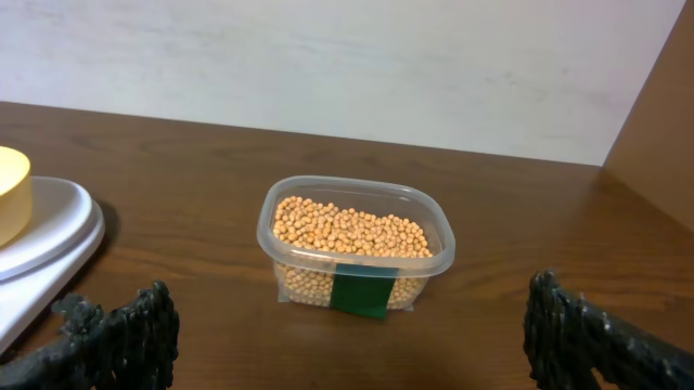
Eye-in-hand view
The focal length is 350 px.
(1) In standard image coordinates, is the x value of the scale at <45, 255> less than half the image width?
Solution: yes
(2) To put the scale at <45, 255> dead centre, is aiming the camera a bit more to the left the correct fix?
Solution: yes
